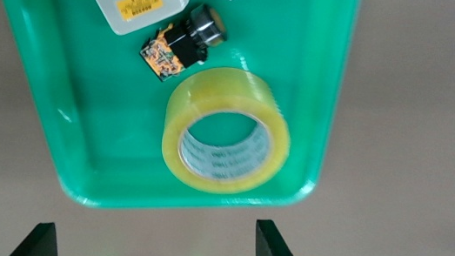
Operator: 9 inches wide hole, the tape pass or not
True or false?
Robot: True.
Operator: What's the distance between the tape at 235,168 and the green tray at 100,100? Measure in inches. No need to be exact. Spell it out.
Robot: Six inches.
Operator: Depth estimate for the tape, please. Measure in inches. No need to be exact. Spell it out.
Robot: Thirteen inches.
